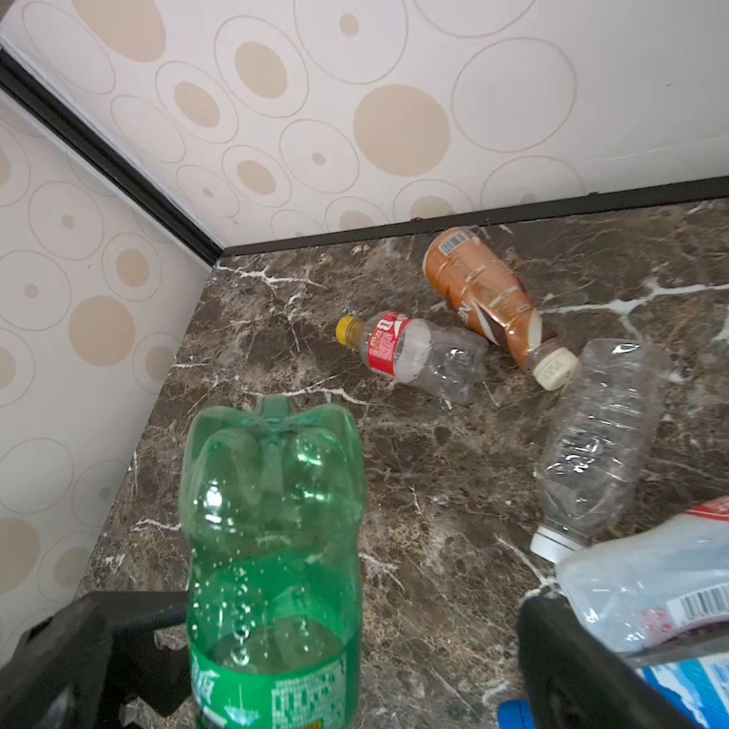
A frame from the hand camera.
If the green bottle at (272, 465) were nudged slightly to the left from the camera's view, would the green bottle at (272, 465) and the brown bottle at (468, 274) end up further apart or closer together?
Answer: further apart
If a ripple spread out evenly in all directions from the camera, which object would it pass first, the green bottle at (272, 465) or the brown bottle at (468, 274)?
Answer: the green bottle
If pixel rows were numbered from the bottom of the photo upward, which of the brown bottle at (468, 274) or the green bottle at (272, 465) would sit on a lower-numbered row?
Answer: the green bottle
In pixel coordinates, is x of the green bottle at (272, 465) minus x of the brown bottle at (468, 274) positive or negative?
Answer: negative
